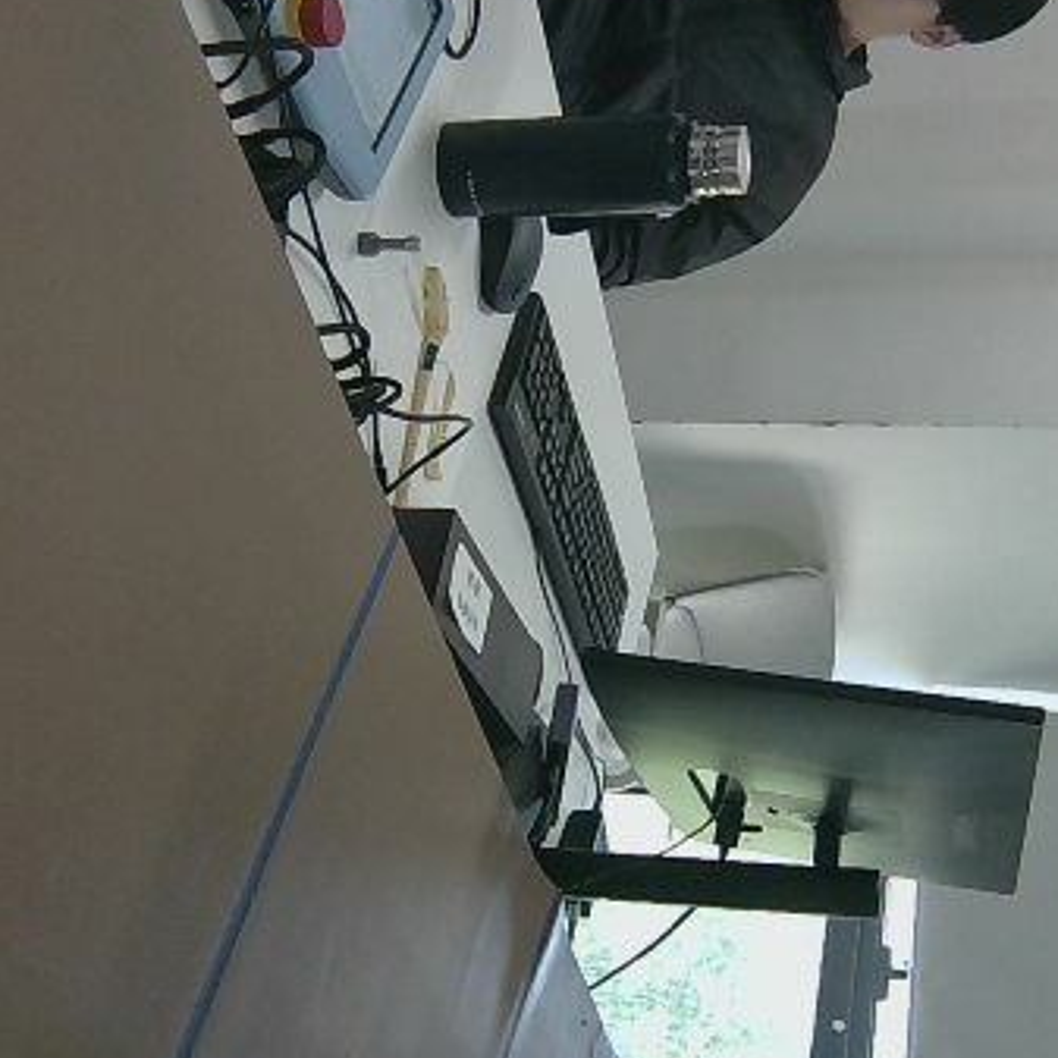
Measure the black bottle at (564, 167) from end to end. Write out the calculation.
True span ≈ 22.9 cm
Endpoints: (437, 172), (748, 160)
Span in pixels = √((748 - 437)² + (172 - 160)²) = 311 px
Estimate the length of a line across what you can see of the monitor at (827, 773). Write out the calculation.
True span ≈ 31.1 cm
Endpoints: (620, 744), (1027, 802)
Span in pixels = √((1027 - 620)² + (802 - 744)²) = 411 px
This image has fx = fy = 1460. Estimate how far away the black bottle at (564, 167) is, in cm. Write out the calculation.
Depth = focal length · true span / span in pixels = 1460 · 22.9 / 311 = 107.5 cm
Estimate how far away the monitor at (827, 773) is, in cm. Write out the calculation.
Depth = focal length · true span / span in pixels = 1460 · 31.1 / 411 = 110.5 cm
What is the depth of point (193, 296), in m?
0.579
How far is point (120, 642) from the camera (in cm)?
54.3
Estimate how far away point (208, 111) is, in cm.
58.3
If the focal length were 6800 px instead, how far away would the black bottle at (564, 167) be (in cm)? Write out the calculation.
Depth = focal length · true span / span in pixels = 6800 · 22.9 / 311 = 500.7 cm
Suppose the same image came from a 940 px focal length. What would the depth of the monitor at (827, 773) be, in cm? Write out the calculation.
Depth = focal length · true span / span in pixels = 940 · 31.1 / 411 = 71.1 cm
